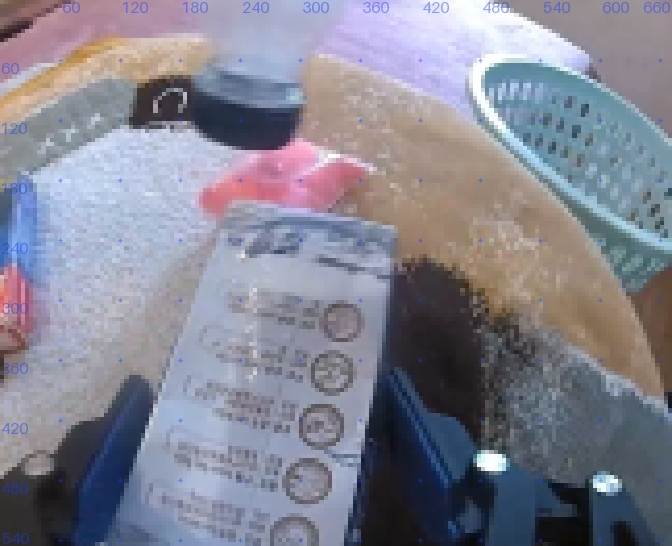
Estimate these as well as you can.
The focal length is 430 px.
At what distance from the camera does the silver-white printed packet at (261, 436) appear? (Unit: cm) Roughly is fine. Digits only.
9
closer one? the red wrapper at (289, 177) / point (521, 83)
red wrapper at (289, 177)
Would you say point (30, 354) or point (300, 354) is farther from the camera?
point (30, 354)
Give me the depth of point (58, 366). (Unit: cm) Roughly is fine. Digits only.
13
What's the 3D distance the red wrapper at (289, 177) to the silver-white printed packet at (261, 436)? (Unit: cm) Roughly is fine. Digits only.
10
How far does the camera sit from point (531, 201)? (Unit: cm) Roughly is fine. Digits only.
20
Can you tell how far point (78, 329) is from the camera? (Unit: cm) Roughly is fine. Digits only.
14
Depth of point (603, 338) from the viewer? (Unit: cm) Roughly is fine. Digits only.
16
